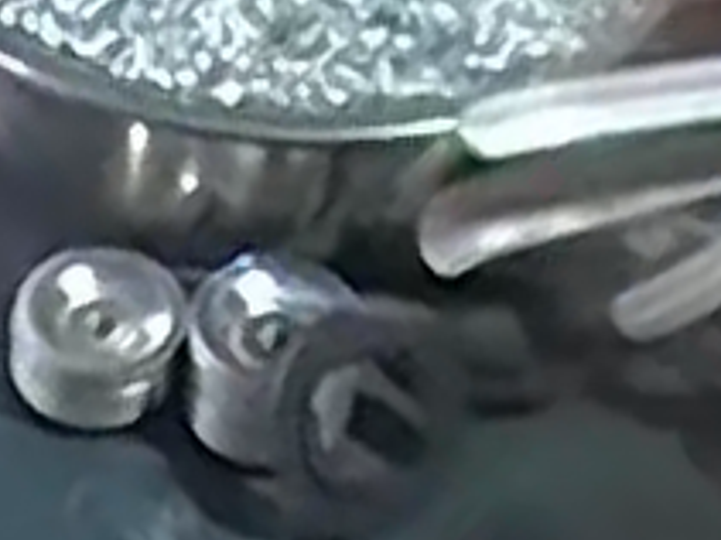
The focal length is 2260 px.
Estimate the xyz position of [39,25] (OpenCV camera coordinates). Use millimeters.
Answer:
(-63, -48, 440)

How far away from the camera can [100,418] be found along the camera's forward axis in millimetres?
463

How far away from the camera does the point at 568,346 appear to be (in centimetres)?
50.1

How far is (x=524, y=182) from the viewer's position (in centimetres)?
48.4

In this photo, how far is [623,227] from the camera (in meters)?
0.49

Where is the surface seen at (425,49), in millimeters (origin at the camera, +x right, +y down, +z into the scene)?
(13, -44, 453)

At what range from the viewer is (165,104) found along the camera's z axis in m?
0.43

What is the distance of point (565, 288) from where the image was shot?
50.3cm

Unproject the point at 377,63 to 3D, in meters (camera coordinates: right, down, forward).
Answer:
(0.003, -0.041, 0.447)

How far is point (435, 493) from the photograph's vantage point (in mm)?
469

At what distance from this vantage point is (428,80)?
452mm

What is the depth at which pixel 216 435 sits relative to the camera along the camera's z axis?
1.519ft
